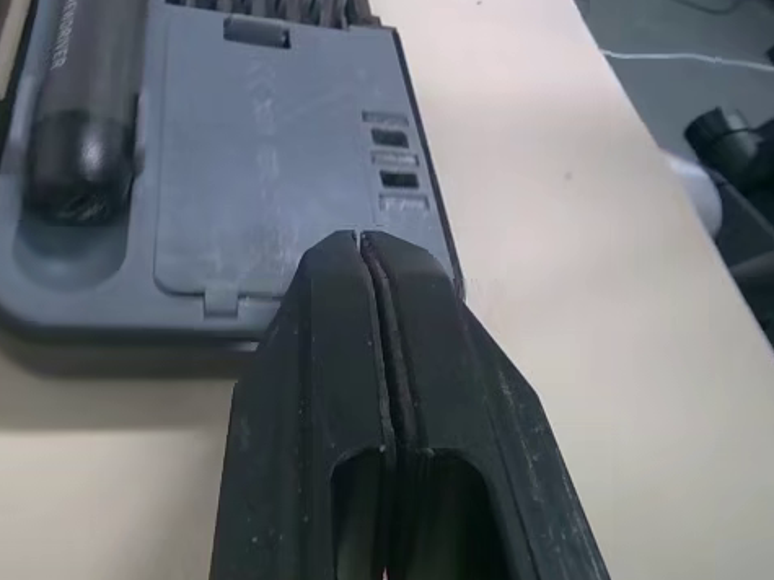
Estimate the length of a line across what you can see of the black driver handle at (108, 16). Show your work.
Actual size ≈ 1.6 cm
Endpoints: (60, 12), (145, 20)
Size in the image = sqrt((145 - 60)^2 + (20 - 12)^2) = 85 px
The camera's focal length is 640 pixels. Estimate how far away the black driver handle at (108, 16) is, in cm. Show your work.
Distance = focal length * actual size / size in the image = 640 * 1.6 / 85 = 12.0 cm
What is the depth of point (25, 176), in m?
0.102
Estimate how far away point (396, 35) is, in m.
0.154
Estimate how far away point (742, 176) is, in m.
0.430
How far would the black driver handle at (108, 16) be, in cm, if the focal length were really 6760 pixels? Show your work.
Distance = focal length * actual size / size in the image = 6760 * 1.6 / 85 = 127.2 cm
